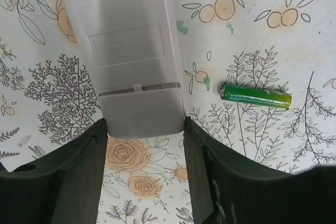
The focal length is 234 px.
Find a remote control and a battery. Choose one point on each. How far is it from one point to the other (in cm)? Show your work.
Remote control: at (127, 38), depth ≈ 12.2 cm
Battery: at (255, 97), depth ≈ 14.4 cm
Offset across the image ≈ 8.3 cm
Depth offset = 14.4 - 12.2 = 2.2 cm
Straight-line distance = √(offset across the image² + depth offset²) = √(8.3² + 2.2²) = 8.6 cm
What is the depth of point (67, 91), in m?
0.159
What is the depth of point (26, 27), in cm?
13.8
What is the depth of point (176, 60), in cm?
13.1
